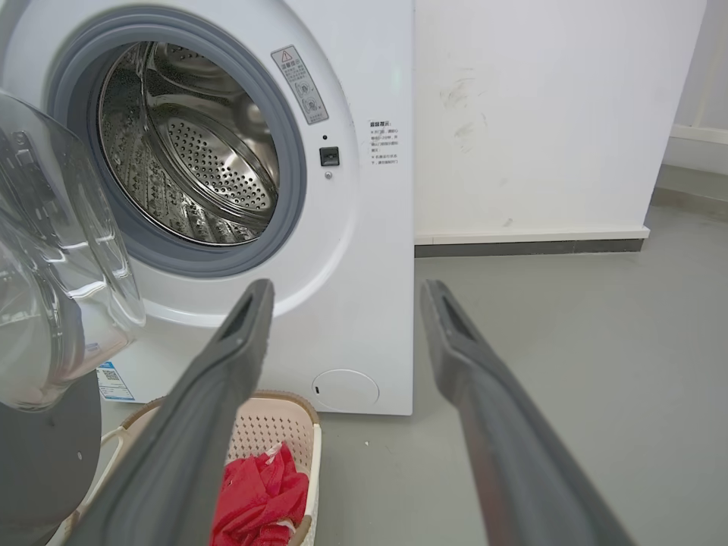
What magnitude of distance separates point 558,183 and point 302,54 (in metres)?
0.871

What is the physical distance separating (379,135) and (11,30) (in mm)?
440

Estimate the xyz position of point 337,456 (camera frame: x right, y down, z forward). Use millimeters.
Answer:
(-49, 317, 647)

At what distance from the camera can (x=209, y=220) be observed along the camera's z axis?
0.835m

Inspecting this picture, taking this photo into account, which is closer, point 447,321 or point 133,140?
point 447,321

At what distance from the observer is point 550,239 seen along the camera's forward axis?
1108 millimetres

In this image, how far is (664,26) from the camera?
0.830 metres

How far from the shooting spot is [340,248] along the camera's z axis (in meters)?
0.499

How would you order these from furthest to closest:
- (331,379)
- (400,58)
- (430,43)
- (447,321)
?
(430,43), (331,379), (400,58), (447,321)

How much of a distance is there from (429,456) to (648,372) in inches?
18.82

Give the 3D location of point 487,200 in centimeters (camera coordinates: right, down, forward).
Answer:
(34.1, -20.2, 106.9)

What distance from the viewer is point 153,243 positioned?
556 mm

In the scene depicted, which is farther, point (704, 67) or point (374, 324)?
point (704, 67)

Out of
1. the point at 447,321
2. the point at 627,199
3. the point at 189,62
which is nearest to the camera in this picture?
the point at 447,321

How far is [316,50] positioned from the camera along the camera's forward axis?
380 millimetres

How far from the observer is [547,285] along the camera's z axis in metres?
1.020

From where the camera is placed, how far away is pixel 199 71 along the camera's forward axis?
2.428 ft

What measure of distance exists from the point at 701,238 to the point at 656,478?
901mm

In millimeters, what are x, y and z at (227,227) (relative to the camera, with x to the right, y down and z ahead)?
(-311, -102, 831)

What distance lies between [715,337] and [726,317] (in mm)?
96

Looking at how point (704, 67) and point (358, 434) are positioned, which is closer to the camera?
point (358, 434)

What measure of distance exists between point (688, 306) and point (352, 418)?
834mm

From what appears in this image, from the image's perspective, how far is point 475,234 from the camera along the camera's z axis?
3.697 feet
